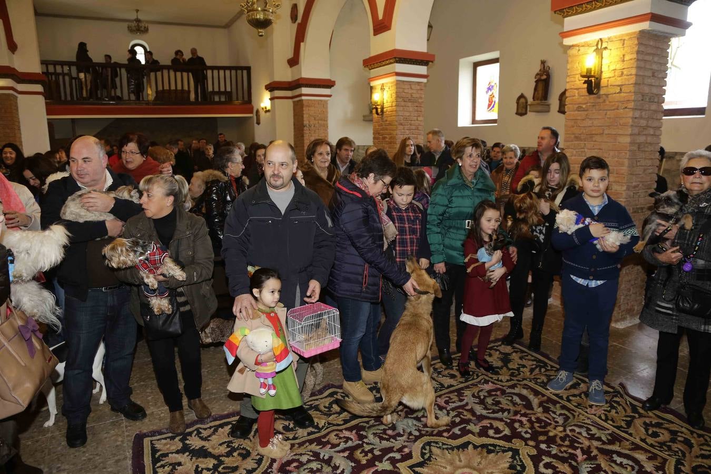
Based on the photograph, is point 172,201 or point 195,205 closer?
point 172,201

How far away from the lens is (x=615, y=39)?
4.84m

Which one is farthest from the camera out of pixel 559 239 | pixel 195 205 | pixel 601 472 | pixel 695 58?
pixel 695 58

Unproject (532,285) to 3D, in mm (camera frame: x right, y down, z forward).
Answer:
(1914, 528, 5059)

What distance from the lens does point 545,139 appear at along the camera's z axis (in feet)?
16.7

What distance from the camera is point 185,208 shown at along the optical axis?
10.2 ft

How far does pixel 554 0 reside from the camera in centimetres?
527

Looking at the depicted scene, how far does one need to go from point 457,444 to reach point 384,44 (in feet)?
24.1

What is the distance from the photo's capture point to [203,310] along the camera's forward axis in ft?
10.2

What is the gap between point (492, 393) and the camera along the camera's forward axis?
12.0 feet

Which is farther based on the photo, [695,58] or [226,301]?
[695,58]

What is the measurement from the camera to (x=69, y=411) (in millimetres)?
3119

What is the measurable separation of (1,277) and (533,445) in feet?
10.2

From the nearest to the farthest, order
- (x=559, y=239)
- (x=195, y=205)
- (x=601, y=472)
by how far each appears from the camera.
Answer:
(x=601, y=472)
(x=559, y=239)
(x=195, y=205)

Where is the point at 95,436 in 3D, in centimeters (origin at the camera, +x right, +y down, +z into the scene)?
(-180, 138, 323)

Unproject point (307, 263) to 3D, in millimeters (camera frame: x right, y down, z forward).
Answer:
(-313, 175, 3068)

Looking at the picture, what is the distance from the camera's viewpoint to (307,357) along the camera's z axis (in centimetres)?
313

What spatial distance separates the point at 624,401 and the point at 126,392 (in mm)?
3735

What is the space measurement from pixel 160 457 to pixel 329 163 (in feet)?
11.0

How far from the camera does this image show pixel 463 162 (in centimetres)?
396

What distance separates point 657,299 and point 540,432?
4.04ft

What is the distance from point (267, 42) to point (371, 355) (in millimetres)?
11609
